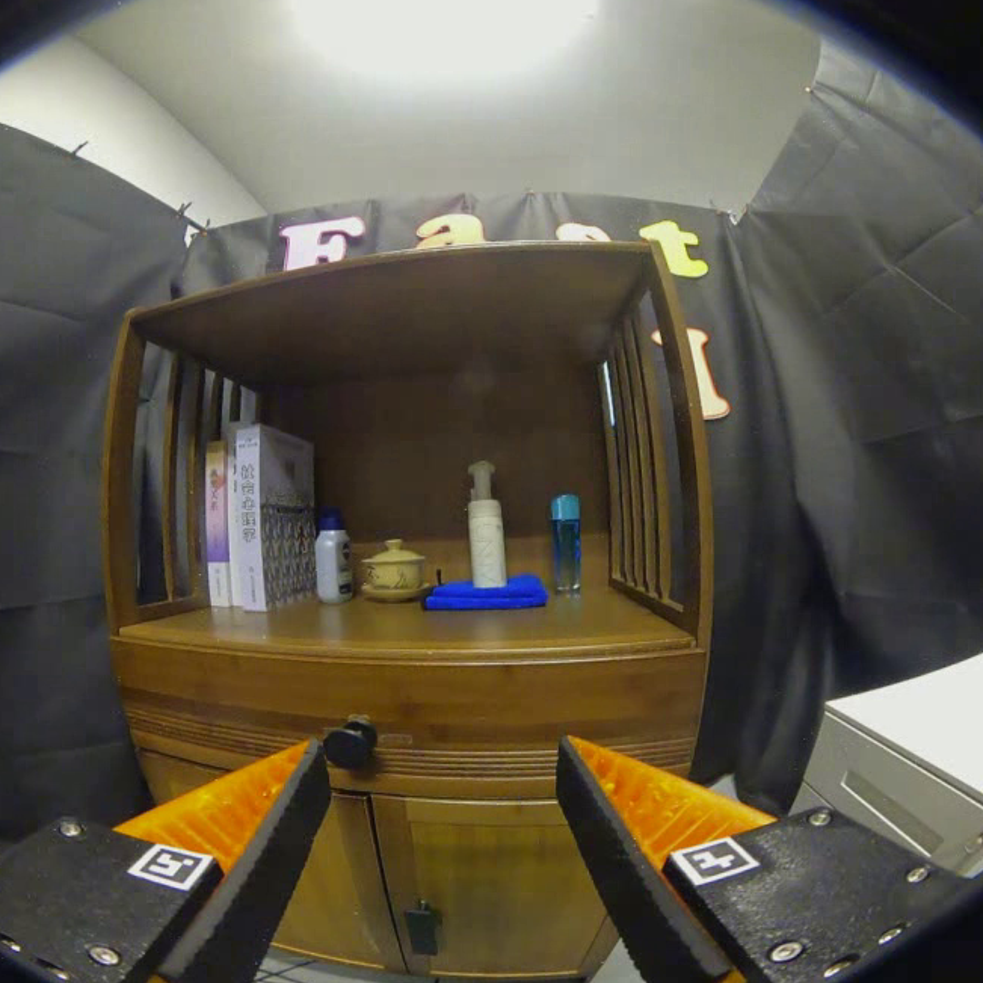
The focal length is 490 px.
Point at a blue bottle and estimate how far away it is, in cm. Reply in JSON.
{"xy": [562, 500], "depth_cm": 59.7}
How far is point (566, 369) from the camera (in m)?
0.679
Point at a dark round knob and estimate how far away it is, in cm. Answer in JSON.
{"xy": [354, 739], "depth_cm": 33.9}
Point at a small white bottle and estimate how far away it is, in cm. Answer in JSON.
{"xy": [334, 542], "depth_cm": 60.3}
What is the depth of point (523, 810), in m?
0.345
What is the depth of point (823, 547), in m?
0.852
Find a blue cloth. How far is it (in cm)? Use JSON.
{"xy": [521, 595], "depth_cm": 54.0}
